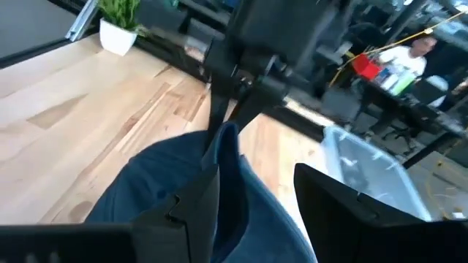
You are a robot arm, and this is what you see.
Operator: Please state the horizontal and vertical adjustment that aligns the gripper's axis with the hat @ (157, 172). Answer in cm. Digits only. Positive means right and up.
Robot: [-8.8, -5.9]
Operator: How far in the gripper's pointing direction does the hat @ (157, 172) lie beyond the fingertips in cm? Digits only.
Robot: 10.1
